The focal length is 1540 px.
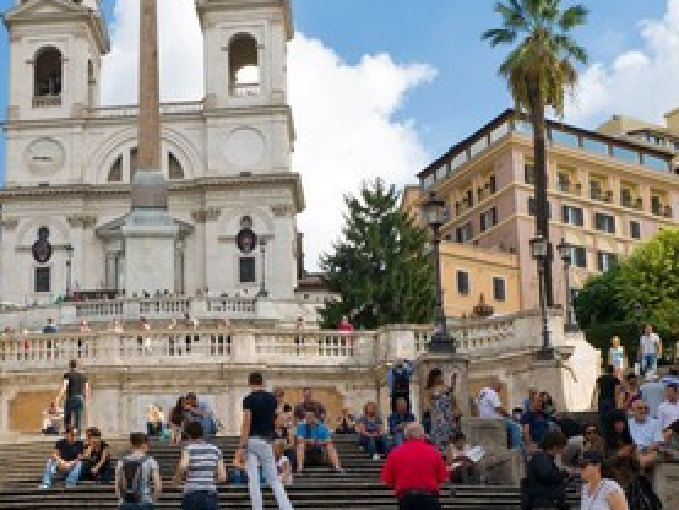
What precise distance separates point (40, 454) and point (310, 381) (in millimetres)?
14038

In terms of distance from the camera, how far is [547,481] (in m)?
18.1

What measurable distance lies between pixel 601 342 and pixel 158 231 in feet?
74.1

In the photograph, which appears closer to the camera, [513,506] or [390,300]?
[513,506]

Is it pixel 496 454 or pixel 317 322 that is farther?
pixel 317 322

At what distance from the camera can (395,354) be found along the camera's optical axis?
133 feet

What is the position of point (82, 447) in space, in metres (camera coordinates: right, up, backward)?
(-3.77, -2.82, -22.40)

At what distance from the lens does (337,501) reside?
1998cm

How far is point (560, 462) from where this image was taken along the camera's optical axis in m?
20.8

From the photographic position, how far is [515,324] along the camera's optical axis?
41.1 metres

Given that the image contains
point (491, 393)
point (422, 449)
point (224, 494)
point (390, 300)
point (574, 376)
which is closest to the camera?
point (422, 449)

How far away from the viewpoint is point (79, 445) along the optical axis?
22557 millimetres

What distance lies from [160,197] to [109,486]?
183ft

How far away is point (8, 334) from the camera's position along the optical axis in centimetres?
4042

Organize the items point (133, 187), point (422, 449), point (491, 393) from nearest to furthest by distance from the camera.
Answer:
point (422, 449) < point (491, 393) < point (133, 187)

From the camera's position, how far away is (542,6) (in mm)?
54314

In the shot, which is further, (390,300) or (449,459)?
(390,300)

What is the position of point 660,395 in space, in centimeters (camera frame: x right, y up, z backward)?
(525, -231, -2580)

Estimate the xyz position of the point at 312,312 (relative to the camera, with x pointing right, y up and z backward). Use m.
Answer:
(-1.24, -2.60, -69.69)

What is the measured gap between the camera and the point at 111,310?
65197 mm

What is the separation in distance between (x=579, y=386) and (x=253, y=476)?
72.1 ft

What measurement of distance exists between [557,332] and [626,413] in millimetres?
16047

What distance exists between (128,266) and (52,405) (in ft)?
123
